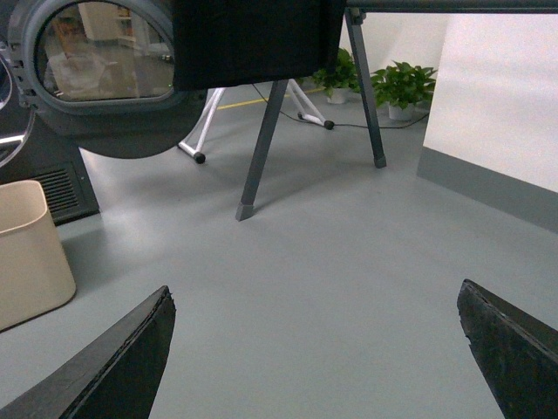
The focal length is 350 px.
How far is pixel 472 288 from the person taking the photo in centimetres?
9.3

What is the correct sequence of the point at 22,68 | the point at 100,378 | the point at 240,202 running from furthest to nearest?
1. the point at 240,202
2. the point at 22,68
3. the point at 100,378

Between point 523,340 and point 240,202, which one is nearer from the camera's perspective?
point 523,340

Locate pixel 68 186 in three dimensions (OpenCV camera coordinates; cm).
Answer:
(-64.7, -8.4, 105.7)

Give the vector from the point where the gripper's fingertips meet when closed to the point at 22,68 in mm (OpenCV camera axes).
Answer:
(-609, -362, 705)

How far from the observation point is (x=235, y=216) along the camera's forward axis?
114.4cm

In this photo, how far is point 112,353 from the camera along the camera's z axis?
7.2 cm

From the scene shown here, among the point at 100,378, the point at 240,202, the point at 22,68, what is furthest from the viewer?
the point at 240,202

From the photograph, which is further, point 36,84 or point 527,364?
point 36,84

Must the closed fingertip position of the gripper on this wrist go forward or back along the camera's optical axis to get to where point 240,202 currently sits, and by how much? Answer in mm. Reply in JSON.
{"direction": "forward", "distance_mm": 1022}

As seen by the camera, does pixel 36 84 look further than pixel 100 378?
Yes

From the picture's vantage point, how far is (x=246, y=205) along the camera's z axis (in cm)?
111.6

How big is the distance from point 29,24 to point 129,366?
0.990 meters

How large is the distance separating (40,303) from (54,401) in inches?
36.92

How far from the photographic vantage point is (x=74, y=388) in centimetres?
6.3

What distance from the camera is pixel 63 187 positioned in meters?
1.050

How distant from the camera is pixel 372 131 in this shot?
4.638ft

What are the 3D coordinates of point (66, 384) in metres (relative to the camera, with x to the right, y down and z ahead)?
(-0.040, 0.032, 0.064)

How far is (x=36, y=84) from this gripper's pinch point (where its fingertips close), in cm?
98.7

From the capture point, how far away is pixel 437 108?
1289mm

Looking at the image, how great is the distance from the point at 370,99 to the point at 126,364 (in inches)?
55.60

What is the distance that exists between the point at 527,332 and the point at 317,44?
1.046m

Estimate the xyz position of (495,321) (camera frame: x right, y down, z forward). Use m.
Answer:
(0.052, 0.026, 0.083)

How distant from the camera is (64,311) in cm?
82.7

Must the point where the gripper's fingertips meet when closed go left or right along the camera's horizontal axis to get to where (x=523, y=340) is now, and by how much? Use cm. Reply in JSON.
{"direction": "right", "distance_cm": 4.5}

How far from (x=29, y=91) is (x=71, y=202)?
363mm
